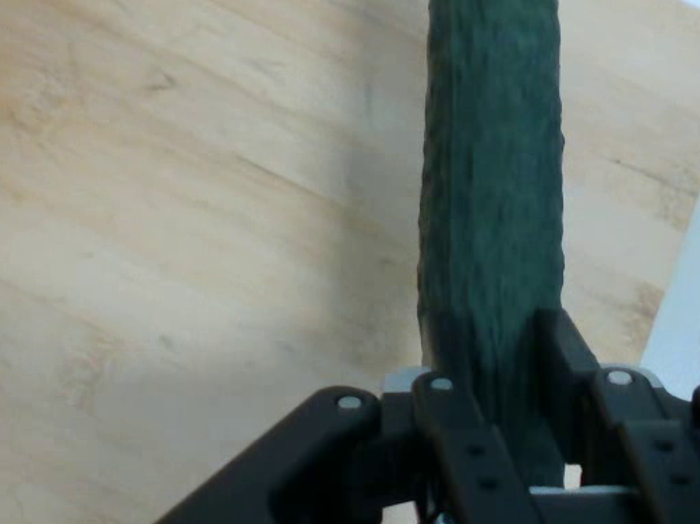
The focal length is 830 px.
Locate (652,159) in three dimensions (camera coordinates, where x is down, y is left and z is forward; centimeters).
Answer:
(-3.8, -11.3, 31.1)

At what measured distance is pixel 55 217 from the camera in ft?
0.890

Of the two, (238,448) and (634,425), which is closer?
(634,425)

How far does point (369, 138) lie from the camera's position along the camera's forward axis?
29.6 cm

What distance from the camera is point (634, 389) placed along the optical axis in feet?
0.480

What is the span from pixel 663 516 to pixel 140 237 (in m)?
0.205

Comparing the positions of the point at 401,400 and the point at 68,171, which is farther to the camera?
the point at 68,171

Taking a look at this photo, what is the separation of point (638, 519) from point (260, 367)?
16.9 centimetres

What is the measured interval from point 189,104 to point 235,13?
0.131ft

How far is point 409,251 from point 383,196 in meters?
0.022

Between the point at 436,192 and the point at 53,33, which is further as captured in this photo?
the point at 53,33

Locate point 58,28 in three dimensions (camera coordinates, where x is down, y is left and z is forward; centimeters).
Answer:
(-8.0, 10.0, 29.0)

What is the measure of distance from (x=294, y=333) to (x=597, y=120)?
0.460 ft

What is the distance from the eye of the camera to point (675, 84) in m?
0.322

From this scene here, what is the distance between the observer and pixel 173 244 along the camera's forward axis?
0.275m

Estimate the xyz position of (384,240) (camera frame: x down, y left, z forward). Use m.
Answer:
(-0.007, -0.012, 0.286)

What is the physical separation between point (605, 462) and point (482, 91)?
102 millimetres

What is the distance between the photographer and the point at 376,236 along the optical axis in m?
0.286

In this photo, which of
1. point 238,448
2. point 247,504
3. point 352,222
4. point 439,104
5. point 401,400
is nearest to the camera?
point 247,504

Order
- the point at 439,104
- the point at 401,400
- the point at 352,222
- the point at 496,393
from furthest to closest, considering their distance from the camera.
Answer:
the point at 352,222
the point at 439,104
the point at 496,393
the point at 401,400

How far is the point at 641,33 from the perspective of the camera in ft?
1.071

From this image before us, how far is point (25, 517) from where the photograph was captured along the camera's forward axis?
24.5 cm

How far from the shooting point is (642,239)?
0.302 meters
